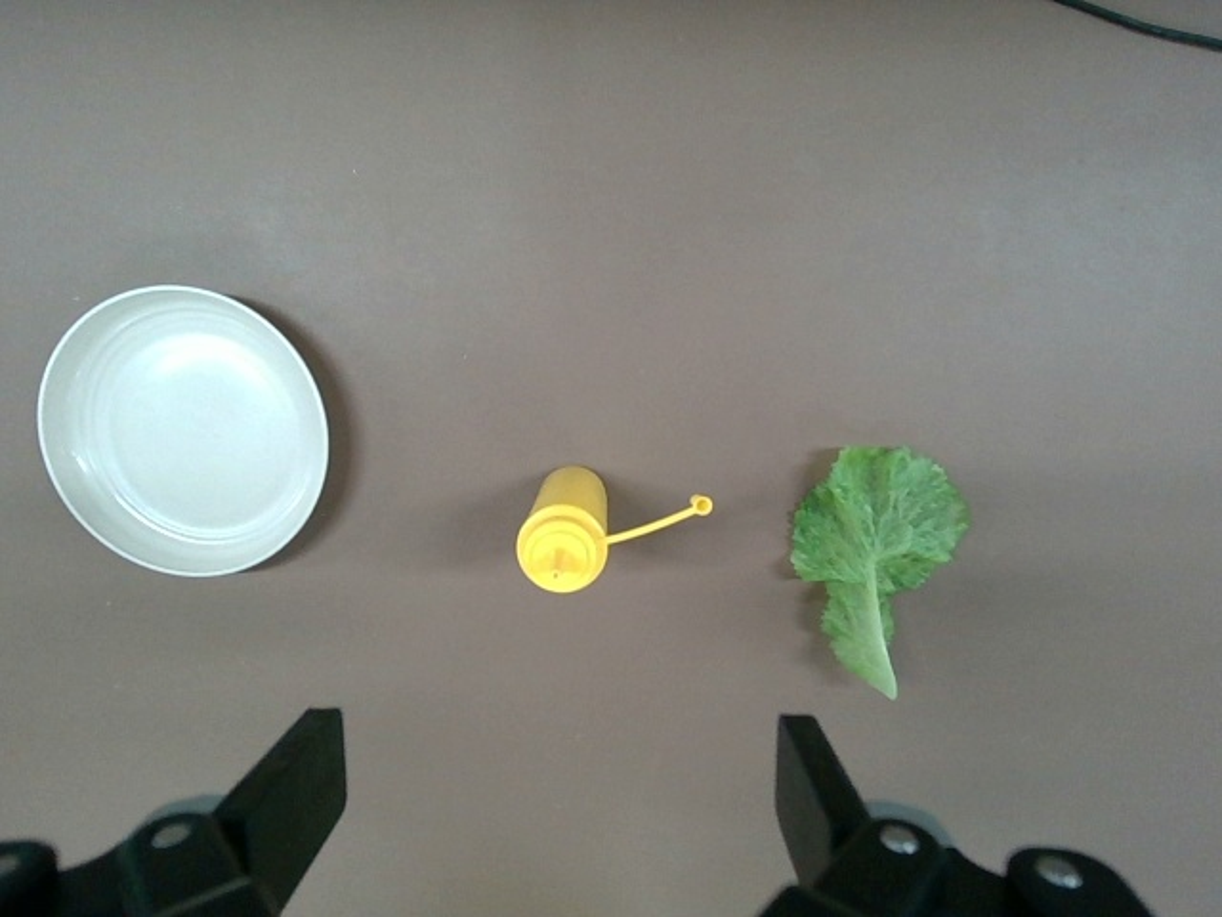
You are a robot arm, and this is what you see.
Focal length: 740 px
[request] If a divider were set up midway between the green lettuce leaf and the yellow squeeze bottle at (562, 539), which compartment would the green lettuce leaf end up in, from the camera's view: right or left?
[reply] Right
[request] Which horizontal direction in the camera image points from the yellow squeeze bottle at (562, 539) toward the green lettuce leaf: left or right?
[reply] Right
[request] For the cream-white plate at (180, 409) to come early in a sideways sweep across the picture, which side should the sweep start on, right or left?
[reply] Left
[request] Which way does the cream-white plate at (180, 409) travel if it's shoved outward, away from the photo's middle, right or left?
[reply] Left
